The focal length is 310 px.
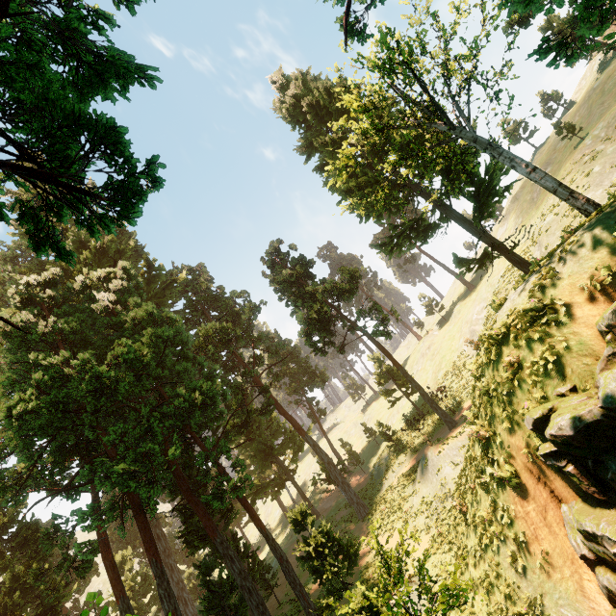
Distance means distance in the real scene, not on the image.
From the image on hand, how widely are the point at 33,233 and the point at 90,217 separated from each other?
1.77 metres

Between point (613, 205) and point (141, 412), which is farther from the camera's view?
point (141, 412)

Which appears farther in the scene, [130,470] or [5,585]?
[5,585]

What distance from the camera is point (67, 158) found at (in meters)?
8.60

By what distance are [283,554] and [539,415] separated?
1836cm

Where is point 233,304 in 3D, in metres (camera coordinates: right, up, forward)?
(-9.17, 0.41, 37.84)

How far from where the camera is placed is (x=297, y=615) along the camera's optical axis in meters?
20.8

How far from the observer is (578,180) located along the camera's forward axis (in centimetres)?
2666

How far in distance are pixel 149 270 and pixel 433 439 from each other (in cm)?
3523

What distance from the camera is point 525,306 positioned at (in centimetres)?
941

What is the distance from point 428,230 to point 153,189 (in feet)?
67.7

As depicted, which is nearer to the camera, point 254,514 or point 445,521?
point 445,521

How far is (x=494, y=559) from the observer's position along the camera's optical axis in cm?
1110

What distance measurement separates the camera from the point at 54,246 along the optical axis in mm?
10250

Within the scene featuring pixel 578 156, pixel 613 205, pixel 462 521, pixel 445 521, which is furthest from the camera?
pixel 578 156

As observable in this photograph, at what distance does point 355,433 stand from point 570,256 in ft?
200

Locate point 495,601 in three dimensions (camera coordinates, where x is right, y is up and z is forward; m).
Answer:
(6.49, -10.15, 10.67)

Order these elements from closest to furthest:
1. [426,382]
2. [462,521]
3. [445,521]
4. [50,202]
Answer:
1. [50,202]
2. [462,521]
3. [445,521]
4. [426,382]

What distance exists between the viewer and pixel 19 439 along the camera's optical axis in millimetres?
17234

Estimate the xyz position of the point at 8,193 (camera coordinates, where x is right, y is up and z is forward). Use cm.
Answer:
(-4171, 1587, 4284)

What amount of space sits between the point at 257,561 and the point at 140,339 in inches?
774

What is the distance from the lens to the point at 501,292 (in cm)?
3209

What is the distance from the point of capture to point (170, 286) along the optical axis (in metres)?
37.1
